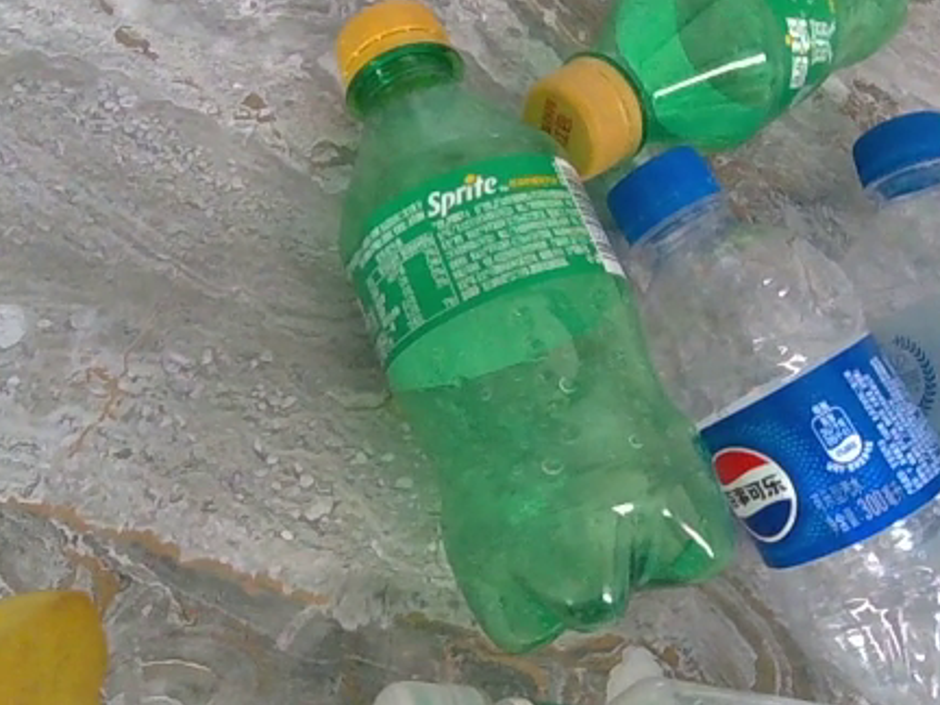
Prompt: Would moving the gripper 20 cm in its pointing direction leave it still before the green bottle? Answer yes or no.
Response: no

